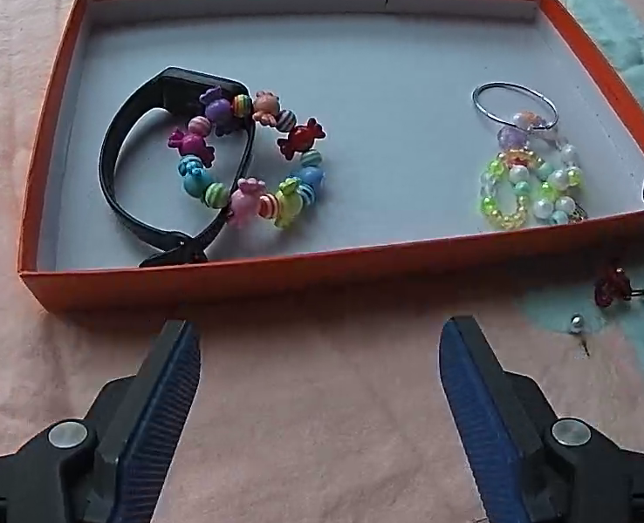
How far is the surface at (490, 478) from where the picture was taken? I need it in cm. 8.4 cm.
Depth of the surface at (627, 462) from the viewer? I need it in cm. 6.9 cm.
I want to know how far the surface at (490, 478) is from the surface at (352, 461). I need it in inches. 3.9 in.
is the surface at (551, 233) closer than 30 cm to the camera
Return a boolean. True
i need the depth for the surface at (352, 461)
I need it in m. 0.176 m.
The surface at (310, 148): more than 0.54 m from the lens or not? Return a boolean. False
